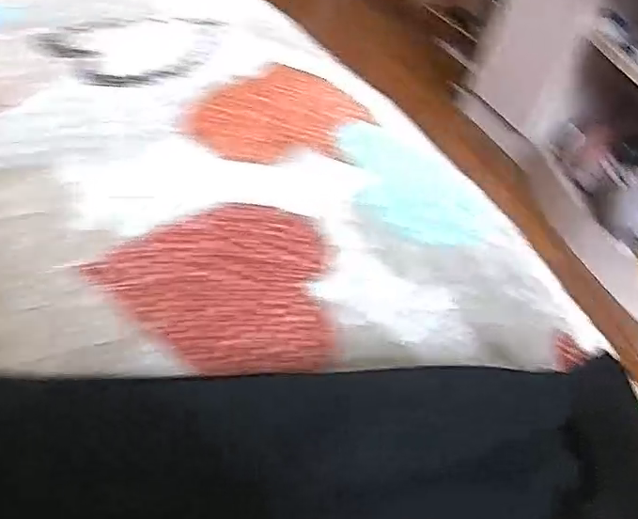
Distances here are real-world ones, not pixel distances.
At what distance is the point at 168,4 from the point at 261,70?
0.454 feet

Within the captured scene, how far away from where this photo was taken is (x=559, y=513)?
0.17 meters

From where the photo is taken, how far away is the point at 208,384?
168 millimetres

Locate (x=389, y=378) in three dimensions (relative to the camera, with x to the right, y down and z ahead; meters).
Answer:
(0.023, 0.037, 0.183)

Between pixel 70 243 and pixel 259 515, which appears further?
pixel 70 243

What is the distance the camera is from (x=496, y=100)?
157.8cm

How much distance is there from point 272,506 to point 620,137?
150.3cm

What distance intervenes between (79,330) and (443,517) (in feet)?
0.43

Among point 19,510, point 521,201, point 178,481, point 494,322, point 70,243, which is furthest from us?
point 521,201

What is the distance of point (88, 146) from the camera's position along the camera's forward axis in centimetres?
24.9

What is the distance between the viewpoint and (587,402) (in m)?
0.19

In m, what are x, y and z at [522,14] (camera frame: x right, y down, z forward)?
(0.564, -0.668, 1.398)

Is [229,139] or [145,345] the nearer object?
[145,345]

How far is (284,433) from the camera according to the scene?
16.2 centimetres

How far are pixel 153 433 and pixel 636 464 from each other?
0.17 m

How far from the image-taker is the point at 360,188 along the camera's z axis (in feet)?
0.90

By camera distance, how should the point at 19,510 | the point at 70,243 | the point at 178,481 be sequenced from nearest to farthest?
the point at 19,510 < the point at 178,481 < the point at 70,243

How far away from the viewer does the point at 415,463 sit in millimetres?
166

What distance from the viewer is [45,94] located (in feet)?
0.92

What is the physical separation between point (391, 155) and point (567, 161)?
1.27 metres

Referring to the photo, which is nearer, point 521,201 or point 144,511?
point 144,511

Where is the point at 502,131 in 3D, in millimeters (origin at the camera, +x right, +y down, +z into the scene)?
(533, -381, 1596)

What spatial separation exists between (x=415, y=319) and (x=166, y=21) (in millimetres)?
279
